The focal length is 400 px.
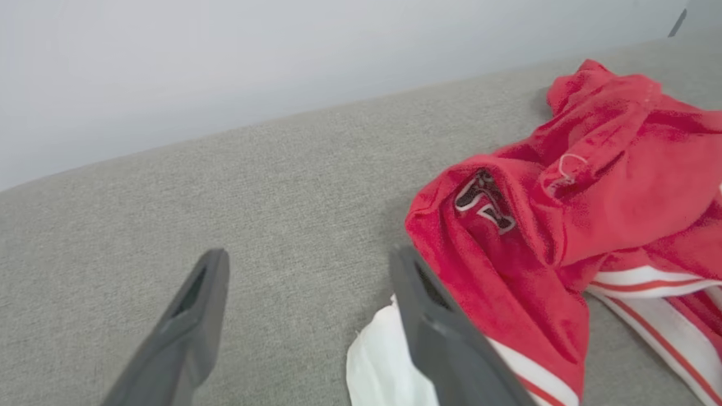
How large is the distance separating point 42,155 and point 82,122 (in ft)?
0.247

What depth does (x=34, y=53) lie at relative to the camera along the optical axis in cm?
36.5

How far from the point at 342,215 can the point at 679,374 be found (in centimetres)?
22.3

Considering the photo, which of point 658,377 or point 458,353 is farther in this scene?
point 658,377

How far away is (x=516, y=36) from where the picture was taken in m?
0.541

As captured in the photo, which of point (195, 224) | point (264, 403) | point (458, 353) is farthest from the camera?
point (195, 224)

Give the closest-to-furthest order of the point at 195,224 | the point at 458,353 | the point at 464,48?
the point at 458,353, the point at 195,224, the point at 464,48

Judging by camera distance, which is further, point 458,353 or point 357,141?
point 357,141

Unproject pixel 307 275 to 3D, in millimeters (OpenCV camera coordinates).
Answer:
(-37, 50, 279)

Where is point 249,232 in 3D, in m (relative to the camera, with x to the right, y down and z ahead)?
(-0.086, 0.023, 0.306)

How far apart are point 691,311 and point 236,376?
28.1 cm

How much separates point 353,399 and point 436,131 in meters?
0.250

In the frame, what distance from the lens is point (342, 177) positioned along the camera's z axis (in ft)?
1.147

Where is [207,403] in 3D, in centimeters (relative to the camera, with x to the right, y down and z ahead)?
(-8.6, 11.4, 22.0)

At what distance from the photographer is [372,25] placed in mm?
466

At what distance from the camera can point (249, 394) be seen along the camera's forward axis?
22.4 centimetres

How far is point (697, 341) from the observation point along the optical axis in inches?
9.88

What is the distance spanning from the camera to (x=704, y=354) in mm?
247

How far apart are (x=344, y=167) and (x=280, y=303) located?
142 mm

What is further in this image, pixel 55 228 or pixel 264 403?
pixel 55 228

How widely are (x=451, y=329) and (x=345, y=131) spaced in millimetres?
333

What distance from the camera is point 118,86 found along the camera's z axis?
418 millimetres

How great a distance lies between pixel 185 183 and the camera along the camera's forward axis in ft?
1.144
